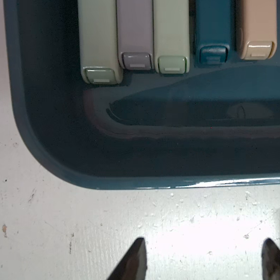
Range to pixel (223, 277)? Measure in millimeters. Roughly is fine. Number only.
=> 228
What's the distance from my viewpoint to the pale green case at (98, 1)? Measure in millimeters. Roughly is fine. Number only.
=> 185
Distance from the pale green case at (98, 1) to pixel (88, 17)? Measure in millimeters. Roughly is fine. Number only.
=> 13
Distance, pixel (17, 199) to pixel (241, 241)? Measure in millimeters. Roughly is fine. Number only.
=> 204
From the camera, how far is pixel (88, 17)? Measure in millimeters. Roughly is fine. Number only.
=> 187
